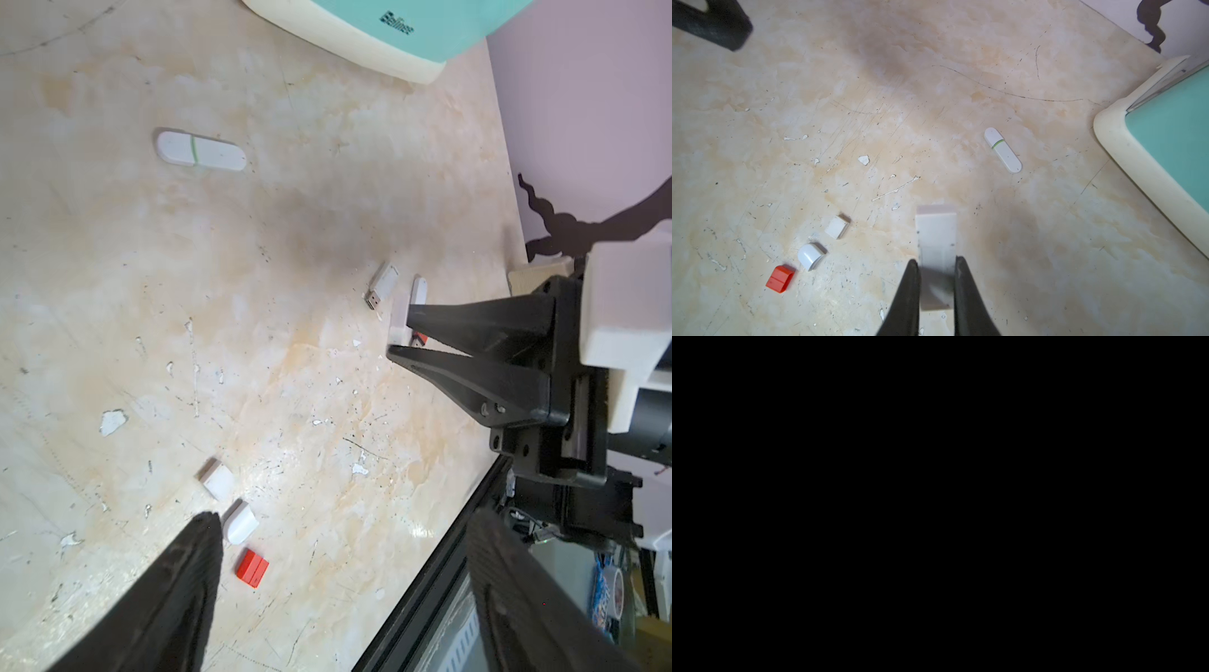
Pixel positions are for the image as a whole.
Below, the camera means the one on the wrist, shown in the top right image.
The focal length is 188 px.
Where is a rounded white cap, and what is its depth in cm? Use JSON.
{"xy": [811, 255], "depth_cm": 18.3}
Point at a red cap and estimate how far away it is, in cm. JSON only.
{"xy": [780, 278], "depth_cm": 17.6}
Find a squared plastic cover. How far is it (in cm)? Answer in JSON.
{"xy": [935, 209], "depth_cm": 8.6}
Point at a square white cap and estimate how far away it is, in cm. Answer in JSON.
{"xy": [836, 227], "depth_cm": 19.3}
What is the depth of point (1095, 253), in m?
0.20
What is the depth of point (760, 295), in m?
0.18
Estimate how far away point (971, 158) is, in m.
0.23
